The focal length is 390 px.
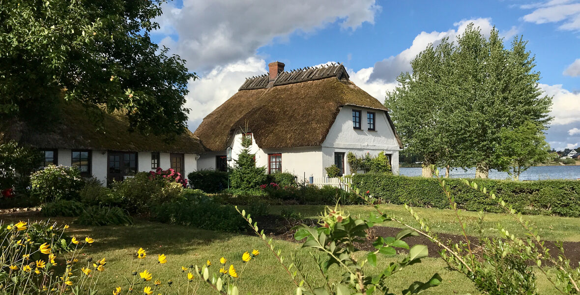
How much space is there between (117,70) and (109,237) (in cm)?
452

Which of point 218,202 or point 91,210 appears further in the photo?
point 218,202

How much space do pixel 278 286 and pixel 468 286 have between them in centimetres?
253

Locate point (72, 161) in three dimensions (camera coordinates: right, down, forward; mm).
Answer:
(-10505, 654, 18906)

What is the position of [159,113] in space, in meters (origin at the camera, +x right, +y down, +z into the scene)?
(-3.90, -1.02, 11.62)

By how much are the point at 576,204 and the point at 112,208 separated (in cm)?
1448

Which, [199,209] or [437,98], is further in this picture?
[437,98]

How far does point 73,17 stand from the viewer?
9.48 meters

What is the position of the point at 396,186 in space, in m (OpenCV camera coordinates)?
(4.66, 1.69, 17.11)

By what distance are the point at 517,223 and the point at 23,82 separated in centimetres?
1371

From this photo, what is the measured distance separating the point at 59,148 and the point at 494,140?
2559cm

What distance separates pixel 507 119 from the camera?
86.1 ft

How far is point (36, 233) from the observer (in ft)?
19.8

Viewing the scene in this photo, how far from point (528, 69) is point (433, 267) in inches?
1035

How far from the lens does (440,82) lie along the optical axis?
3019cm

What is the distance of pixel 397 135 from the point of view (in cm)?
2766

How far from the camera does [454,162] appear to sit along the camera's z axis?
27.3 metres

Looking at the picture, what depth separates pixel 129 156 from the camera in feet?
69.8

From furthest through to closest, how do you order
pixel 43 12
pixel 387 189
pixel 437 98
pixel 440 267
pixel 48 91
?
pixel 437 98 > pixel 387 189 > pixel 48 91 > pixel 43 12 > pixel 440 267

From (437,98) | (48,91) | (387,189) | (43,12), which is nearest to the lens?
(43,12)

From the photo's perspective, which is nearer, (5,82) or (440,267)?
(440,267)

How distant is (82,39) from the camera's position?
29.8 feet

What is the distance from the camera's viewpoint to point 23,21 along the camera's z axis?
912 centimetres
